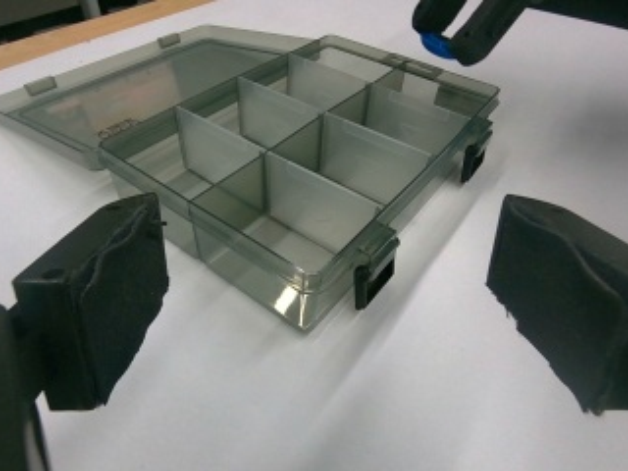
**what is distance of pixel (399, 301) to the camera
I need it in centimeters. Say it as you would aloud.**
twenty centimetres

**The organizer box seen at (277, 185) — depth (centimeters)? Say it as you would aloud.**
twenty-one centimetres

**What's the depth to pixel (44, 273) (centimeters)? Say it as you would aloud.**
seven centimetres

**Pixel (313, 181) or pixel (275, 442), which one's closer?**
pixel (275, 442)

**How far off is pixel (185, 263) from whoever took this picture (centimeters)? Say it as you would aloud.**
twenty centimetres

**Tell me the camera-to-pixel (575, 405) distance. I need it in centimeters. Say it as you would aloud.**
seventeen centimetres

